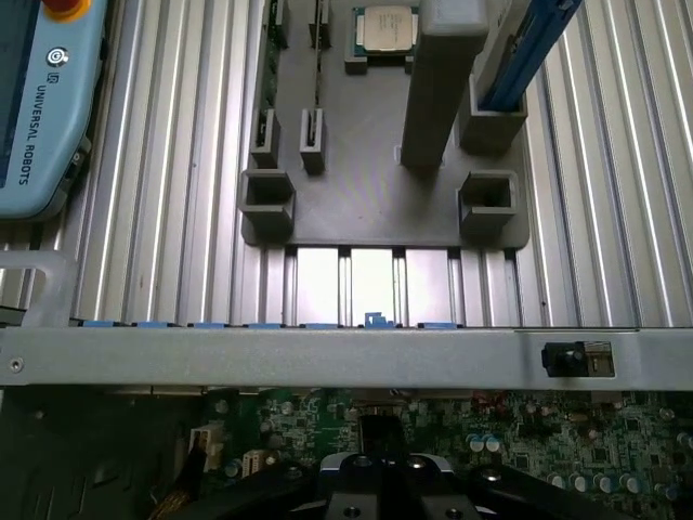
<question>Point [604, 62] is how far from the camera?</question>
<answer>That's 34.6 cm.</answer>
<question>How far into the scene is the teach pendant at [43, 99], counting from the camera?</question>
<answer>It's 31.4 cm away.</answer>
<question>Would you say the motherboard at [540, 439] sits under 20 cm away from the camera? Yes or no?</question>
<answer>no</answer>
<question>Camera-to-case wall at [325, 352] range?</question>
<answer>I'd estimate 12.3 cm.</answer>
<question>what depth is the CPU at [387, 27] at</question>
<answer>Depth: 33.6 cm.</answer>
